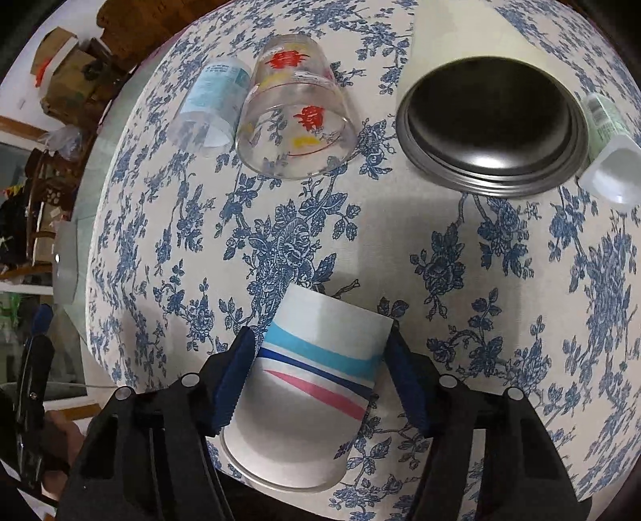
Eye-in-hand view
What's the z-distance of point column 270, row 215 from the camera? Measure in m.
0.160 metres
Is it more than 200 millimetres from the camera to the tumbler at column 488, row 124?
no
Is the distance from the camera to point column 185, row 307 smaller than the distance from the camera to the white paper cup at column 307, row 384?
no
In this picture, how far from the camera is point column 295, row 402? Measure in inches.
3.3 inches
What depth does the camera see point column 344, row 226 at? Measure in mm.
142 millimetres
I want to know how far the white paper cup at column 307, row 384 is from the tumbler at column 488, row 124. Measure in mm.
154 millimetres
